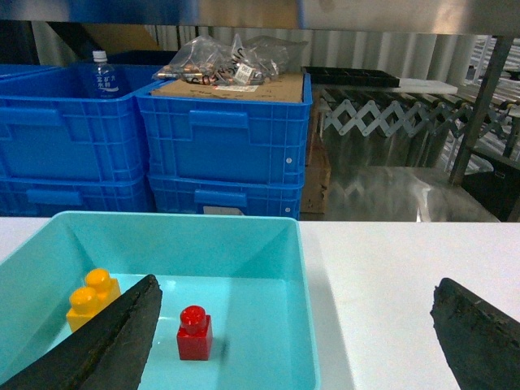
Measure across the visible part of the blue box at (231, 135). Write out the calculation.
Physical size ≈ 29.9 cm
Edges: (149, 142), (306, 129)
Size in the image = √((306 - 149)² + (142 - 129)²) = 158 px
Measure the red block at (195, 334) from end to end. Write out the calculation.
Physical size ≈ 5.9 cm
Edges: (195, 305), (195, 359)
Size in the image = 359 - 305 = 54 px
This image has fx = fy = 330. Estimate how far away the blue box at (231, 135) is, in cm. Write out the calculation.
Distance = focal length × physical size / size in the image = 330 × 29.9 / 158 = 62.4 cm
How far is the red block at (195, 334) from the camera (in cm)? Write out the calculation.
Distance = focal length × physical size / size in the image = 330 × 5.9 / 54 = 36.1 cm
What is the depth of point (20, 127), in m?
0.578
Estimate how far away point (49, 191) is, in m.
0.627
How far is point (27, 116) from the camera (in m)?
0.553
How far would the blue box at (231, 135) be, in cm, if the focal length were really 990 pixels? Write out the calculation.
Distance = focal length × physical size / size in the image = 990 × 29.9 / 158 = 187.3 cm
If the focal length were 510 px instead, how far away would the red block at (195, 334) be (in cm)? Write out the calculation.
Distance = focal length × physical size / size in the image = 510 × 5.9 / 54 = 55.7 cm
